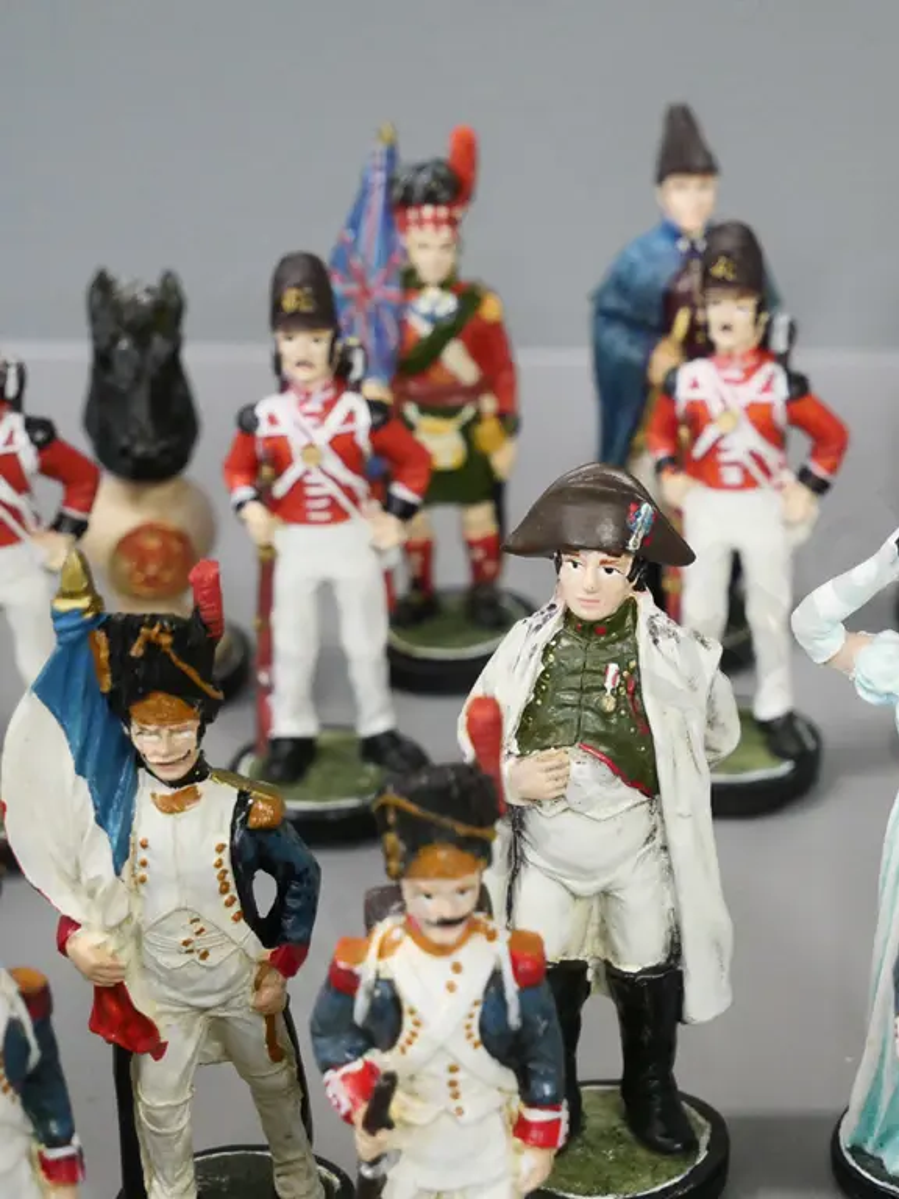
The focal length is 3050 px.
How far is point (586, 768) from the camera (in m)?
0.314
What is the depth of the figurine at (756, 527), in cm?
48.2
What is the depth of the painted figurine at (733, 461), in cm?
48.2
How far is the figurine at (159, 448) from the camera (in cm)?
52.4
